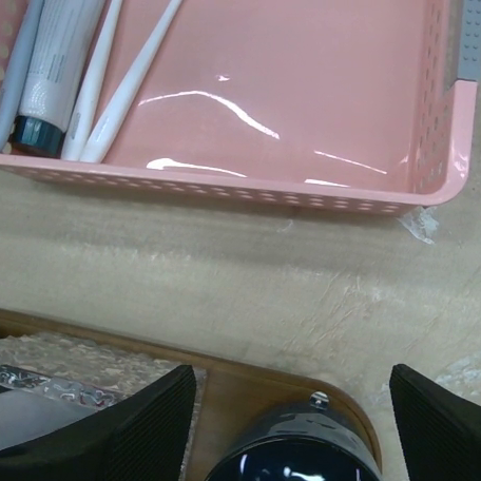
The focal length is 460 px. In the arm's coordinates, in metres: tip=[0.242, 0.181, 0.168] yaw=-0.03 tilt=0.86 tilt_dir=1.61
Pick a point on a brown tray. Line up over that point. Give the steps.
Brown tray: pixel (247, 389)
Spot straight below the gripper: (311, 342)
Error right in the picture ≈ -0.038 m
Error up in the picture ≈ -0.027 m
Picture right, in the arm's axes = (cos(yaw), sin(yaw)) = (cos(-0.03), sin(-0.03)) = (1.000, -0.030)
Picture up, in the arm's axes = (-sin(yaw), cos(yaw)) = (0.030, 1.000)
Move = error right × picture right + error up × picture up = -0.038 × (1.000, -0.030) + (-0.027) × (0.030, 1.000) = (-0.039, -0.026) m
Target = tip + move = (0.242, 0.181) + (-0.039, -0.026) = (0.203, 0.155) m
Distance to move = √((-0.039)² + (-0.026)²) = 0.047 m
Already lined up (within 0.02 m)? 0.047 ≥ 0.02, so no
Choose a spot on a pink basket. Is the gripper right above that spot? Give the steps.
Pink basket: pixel (306, 104)
Spot straight below the gripper: (311, 342)
Error right in the picture ≈ -0.002 m
Error up in the picture ≈ 0.161 m
Picture right, in the arm's axes = (cos(yaw), sin(yaw)) = (cos(-0.03), sin(-0.03)) = (1.000, -0.030)
Picture up, in the arm's axes = (-sin(yaw), cos(yaw)) = (0.030, 1.000)
Move = error right × picture right + error up × picture up = -0.002 × (1.000, -0.030) + 0.161 × (0.030, 1.000) = (0.003, 0.161) m
Target = tip + move = (0.242, 0.181) + (0.003, 0.161) = (0.245, 0.342) m
Distance to move = √(0.003² + 0.161²) = 0.161 m
Lined up (within 0.02 m)? 0.161 ≥ 0.02, so no
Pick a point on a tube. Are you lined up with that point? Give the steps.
Tube: pixel (63, 34)
Spot straight below the gripper: (311, 342)
Error right in the picture ≈ -0.160 m
Error up in the picture ≈ 0.202 m
Picture right, in the arm's axes = (cos(yaw), sin(yaw)) = (cos(-0.03), sin(-0.03)) = (1.000, -0.030)
Picture up, in the arm's axes = (-sin(yaw), cos(yaw)) = (0.030, 1.000)
Move = error right × picture right + error up × picture up = -0.160 × (1.000, -0.030) + 0.202 × (0.030, 1.000) = (-0.154, 0.207) m
Target = tip + move = (0.242, 0.181) + (-0.154, 0.207) = (0.088, 0.388) m
Distance to move = √((-0.154)² + 0.207²) = 0.258 m
Lined up (within 0.02 m)? 0.258 ≥ 0.02, so no
